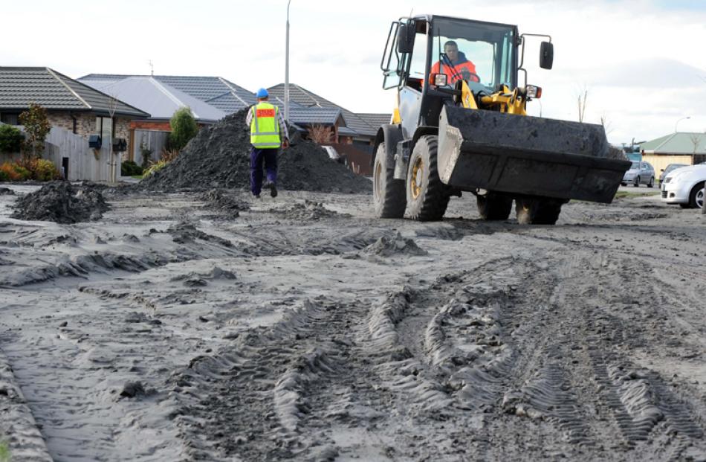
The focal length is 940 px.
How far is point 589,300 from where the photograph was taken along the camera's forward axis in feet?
23.9

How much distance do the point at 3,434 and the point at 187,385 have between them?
41.9 inches

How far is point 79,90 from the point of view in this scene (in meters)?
40.2

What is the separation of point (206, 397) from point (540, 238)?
26.0 feet

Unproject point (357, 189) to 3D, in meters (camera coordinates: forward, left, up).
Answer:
(26.20, -0.14, 1.16)

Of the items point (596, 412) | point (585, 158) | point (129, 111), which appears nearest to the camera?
point (596, 412)

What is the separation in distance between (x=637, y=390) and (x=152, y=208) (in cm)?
1202

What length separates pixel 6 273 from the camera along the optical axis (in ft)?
24.2

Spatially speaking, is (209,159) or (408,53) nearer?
(408,53)

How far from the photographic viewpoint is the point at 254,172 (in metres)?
17.7

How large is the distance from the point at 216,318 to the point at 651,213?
15.3 meters

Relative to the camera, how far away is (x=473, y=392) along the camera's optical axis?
4516mm

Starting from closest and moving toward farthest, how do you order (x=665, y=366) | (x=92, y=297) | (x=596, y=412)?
(x=596, y=412) < (x=665, y=366) < (x=92, y=297)

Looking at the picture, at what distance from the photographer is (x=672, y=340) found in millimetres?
5871

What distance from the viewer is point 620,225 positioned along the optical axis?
47.4ft

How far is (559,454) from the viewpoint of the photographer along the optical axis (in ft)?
12.1

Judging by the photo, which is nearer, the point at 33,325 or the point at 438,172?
the point at 33,325

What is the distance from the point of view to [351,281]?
8.05 meters

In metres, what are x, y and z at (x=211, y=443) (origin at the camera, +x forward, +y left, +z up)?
(3.72, 0.56, -0.84)

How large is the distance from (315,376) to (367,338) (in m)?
0.99

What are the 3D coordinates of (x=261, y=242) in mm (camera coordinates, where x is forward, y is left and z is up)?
(10523, 1030, -133)

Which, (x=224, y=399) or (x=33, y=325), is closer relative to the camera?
(x=224, y=399)

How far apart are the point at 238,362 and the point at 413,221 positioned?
29.3 ft
